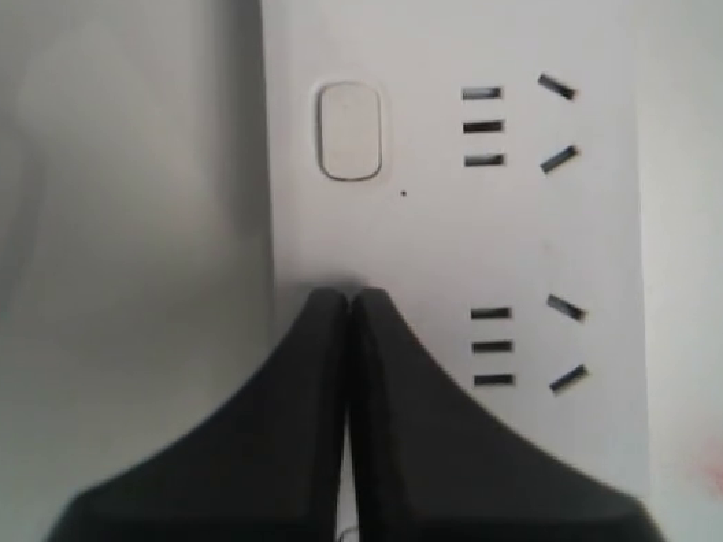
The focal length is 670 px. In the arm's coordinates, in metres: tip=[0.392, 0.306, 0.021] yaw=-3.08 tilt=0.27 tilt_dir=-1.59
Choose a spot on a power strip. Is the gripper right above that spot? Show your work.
Power strip: pixel (448, 43)
Going straight down, the gripper lands at: (340, 317)
Error right in the image ≈ 0.019 m
Error up in the image ≈ 0.060 m
Image right, in the arm's axes = (cos(yaw), sin(yaw)) = (cos(-3.08), sin(-3.08)) = (-0.998, -0.062)
Image up, in the arm's axes = (-sin(yaw), cos(yaw)) = (0.062, -0.998)
Move = error right * image right + error up * image up = 0.019 * (-0.998, -0.062) + 0.060 * (0.062, -0.998) = (-0.015, -0.061) m
New position = tip + move = (0.392, 0.306) + (-0.015, -0.061) = (0.377, 0.245) m
Length of the move = sqrt((-0.015)^2 + (-0.061)^2) = 0.063 m
Lined up (within 0.02 m)? 0.063 >= 0.02, so no
